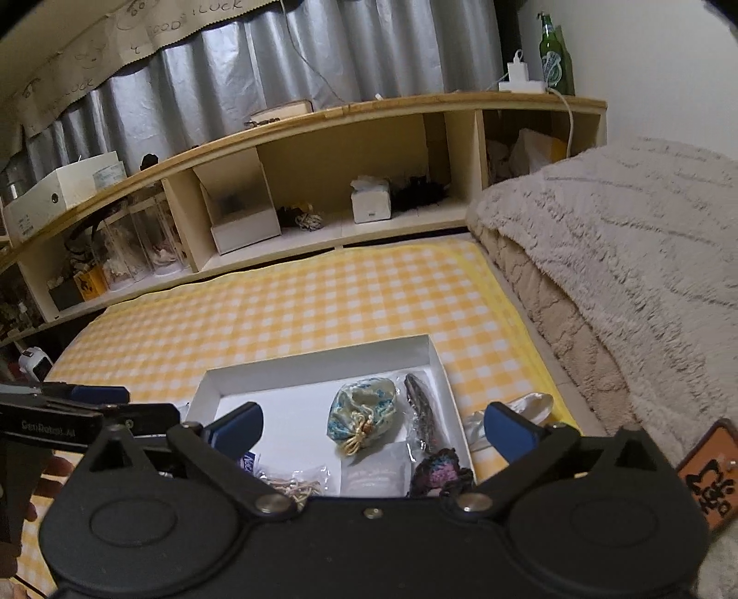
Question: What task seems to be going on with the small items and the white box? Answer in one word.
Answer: Sorting

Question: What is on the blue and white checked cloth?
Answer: The checked cloth is yellow and white; a white box sits on it

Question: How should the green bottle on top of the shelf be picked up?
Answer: Grip it gently, keeping it upright

Question: Which would the camera see as farther away: the spot at pixel (x=489, y=205) or the shallow white box at (x=323, y=360)?
Answer: The spot at pixel (x=489, y=205).

